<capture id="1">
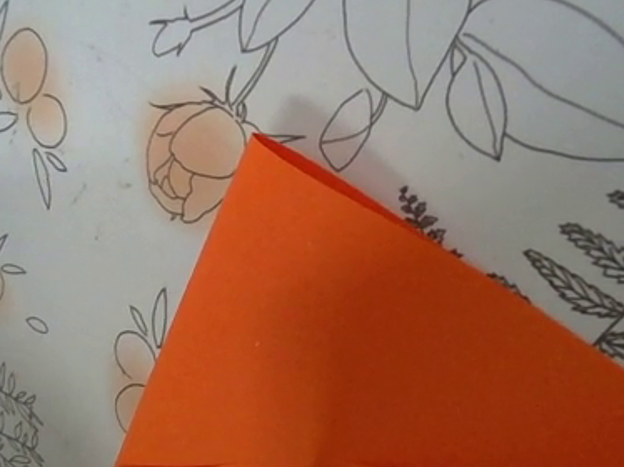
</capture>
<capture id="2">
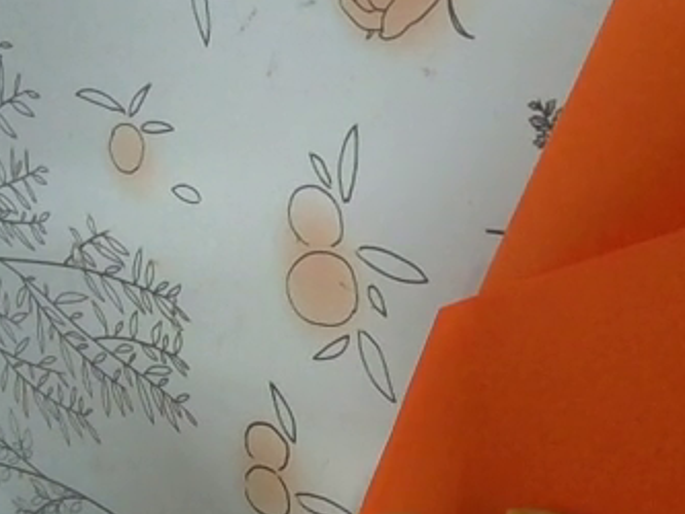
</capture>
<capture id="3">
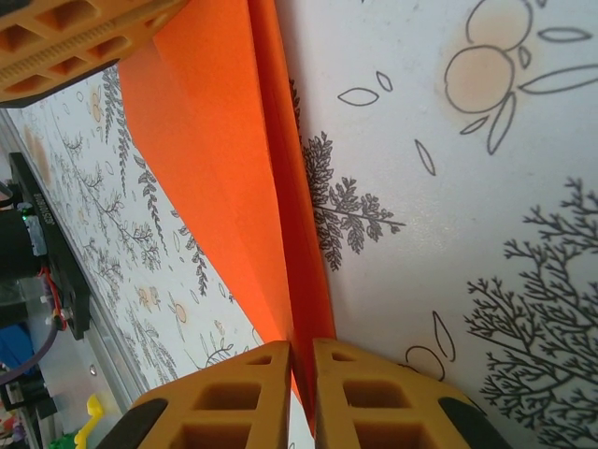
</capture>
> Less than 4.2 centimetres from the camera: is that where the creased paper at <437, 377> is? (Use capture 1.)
no
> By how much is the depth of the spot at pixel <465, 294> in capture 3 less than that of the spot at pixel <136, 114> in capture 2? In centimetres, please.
6.8 centimetres
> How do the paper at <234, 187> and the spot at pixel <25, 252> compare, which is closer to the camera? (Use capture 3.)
the paper at <234, 187>
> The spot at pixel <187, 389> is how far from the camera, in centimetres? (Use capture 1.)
~9.7 centimetres
